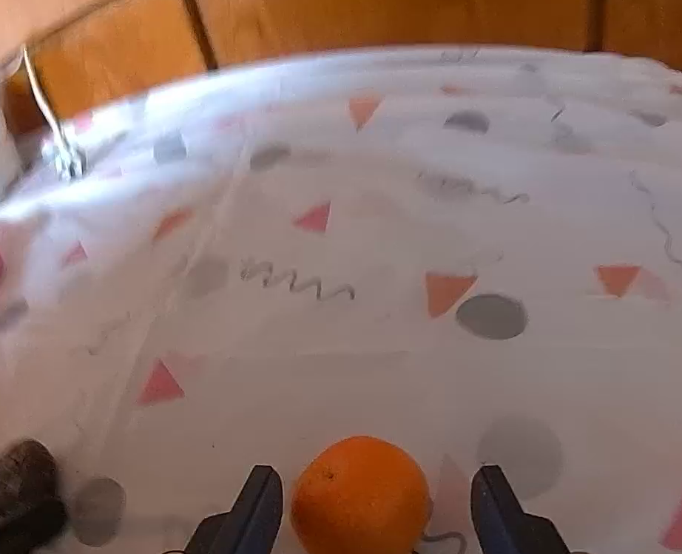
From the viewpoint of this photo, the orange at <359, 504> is 108 mm away.
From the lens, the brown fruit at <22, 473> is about 144 mm away.
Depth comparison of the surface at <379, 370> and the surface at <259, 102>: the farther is the surface at <259, 102>.
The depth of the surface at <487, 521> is 91 mm.
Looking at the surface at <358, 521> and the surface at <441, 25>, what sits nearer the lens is the surface at <358, 521>.
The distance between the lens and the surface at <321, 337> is 195 mm.
